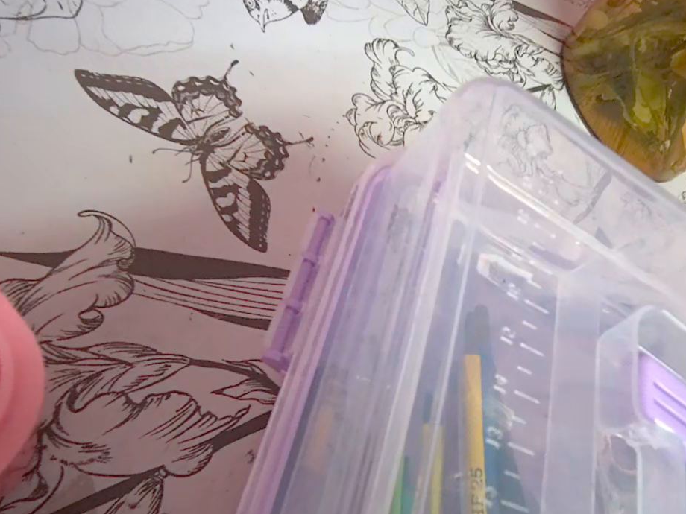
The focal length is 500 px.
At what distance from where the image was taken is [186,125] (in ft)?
0.803

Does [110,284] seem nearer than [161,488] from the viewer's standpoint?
No

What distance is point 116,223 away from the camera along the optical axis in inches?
8.51

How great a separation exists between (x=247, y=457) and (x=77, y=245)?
94 millimetres

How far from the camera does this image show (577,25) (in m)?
0.390

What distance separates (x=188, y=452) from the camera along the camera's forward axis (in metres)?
0.187

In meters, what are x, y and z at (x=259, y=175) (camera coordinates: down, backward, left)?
(-0.033, -0.246, 0.035)

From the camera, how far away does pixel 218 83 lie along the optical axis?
0.261 meters

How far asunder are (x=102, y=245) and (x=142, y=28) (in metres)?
0.103

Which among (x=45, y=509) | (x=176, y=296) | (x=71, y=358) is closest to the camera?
(x=45, y=509)

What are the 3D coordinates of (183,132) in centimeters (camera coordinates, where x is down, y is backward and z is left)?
(-4.8, -24.3, 6.5)

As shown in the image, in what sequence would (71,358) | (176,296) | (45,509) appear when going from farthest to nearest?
(176,296) → (71,358) → (45,509)

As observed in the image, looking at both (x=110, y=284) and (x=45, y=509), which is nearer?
(x=45, y=509)

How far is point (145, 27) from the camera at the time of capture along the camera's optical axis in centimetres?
26.0

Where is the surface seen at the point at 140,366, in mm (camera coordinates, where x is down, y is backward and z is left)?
(38, -196, 69)

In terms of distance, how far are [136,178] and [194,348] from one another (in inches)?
2.75

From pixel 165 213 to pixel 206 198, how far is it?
1.7cm

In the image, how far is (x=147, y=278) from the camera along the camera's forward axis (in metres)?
0.210

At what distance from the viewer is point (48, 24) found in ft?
0.800

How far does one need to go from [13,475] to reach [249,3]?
225mm

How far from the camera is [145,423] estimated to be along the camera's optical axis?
0.616 feet

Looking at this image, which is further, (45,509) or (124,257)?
(124,257)
